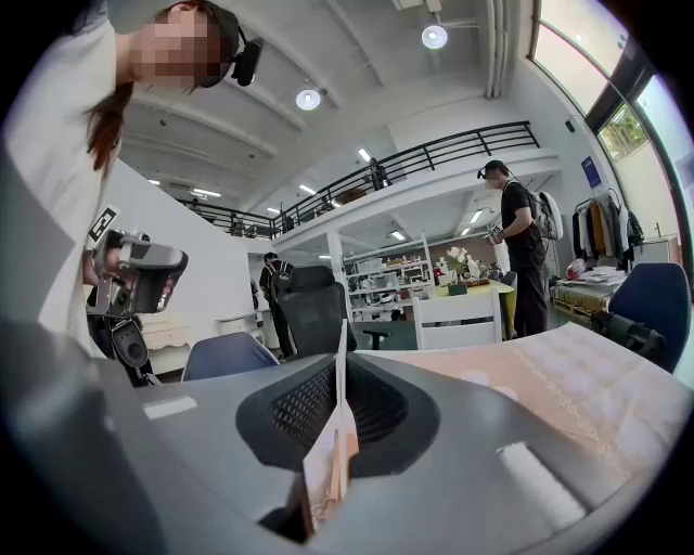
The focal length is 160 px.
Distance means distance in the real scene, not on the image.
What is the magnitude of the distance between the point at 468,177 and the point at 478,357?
11.310 ft

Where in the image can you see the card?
(339, 391)

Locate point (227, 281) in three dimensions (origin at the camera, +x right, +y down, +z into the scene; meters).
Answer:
(-1.987, 0.109, 2.414)

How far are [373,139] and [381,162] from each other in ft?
6.926

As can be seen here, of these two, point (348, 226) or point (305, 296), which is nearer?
point (305, 296)

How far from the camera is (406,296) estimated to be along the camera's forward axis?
12.010 ft

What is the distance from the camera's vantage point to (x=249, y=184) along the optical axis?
604.7 centimetres

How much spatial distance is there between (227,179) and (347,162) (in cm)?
492.9

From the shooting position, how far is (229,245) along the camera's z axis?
8.580ft

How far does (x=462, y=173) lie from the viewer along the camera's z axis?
2377 millimetres

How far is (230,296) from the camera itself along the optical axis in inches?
94.59

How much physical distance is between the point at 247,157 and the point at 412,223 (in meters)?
6.191

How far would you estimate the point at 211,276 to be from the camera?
214.1 centimetres

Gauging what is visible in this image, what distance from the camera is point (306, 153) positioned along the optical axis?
14.844 ft

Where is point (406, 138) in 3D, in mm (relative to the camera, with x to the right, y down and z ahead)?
(1475, -3325, 3172)

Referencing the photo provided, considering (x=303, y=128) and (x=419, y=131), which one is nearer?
(x=419, y=131)

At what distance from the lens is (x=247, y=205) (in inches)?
250.94

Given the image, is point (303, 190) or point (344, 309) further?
point (303, 190)
